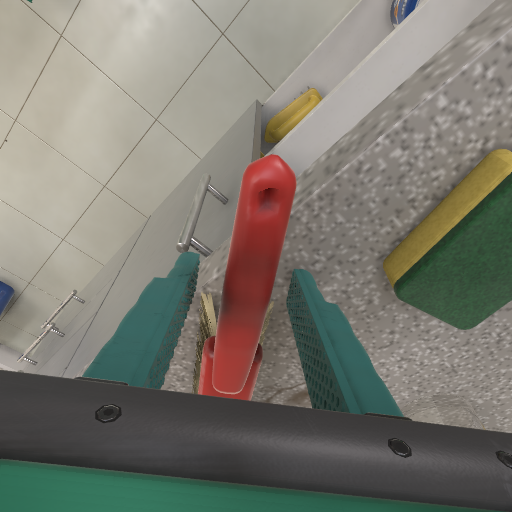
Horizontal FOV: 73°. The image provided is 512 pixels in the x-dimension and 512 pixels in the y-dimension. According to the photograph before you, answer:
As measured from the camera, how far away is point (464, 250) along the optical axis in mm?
185

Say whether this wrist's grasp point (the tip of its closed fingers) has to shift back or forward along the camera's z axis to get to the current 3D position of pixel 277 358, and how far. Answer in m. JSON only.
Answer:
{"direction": "forward", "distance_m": 0.084}

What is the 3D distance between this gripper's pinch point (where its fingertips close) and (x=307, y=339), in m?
0.070

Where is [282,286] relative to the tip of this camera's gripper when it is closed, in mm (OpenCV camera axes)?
(26, 8, 37)

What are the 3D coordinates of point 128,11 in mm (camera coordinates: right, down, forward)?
(-321, -616, 866)

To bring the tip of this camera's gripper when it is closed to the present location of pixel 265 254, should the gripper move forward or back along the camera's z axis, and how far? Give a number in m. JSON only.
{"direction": "back", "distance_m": 0.071}

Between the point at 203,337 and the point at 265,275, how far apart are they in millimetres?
128

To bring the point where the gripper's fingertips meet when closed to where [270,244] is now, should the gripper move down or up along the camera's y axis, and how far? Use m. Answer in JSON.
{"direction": "up", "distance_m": 0.019}

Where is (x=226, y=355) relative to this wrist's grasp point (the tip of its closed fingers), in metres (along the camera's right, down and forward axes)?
(-0.008, 0.039, -0.026)

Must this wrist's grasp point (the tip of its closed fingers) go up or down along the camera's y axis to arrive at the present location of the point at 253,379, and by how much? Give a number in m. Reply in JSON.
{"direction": "down", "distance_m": 0.062}

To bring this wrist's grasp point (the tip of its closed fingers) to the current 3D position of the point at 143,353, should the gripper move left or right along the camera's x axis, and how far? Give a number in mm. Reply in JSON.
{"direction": "left", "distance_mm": 26}

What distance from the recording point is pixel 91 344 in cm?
55.2

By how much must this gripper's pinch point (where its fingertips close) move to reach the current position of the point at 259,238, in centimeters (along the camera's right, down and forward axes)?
(0.9, -2.1, -7.6)

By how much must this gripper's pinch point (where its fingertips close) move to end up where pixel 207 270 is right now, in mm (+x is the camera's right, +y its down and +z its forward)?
(-29, -3, 50)

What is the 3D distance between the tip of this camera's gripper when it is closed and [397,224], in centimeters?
10.1

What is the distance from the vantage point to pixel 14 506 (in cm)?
4.7

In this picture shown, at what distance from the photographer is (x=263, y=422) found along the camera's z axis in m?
0.070

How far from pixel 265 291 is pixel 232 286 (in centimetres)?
1.5

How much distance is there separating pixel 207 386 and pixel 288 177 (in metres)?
0.148

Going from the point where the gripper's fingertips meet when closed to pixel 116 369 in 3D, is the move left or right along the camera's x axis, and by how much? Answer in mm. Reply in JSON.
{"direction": "left", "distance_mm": 31}
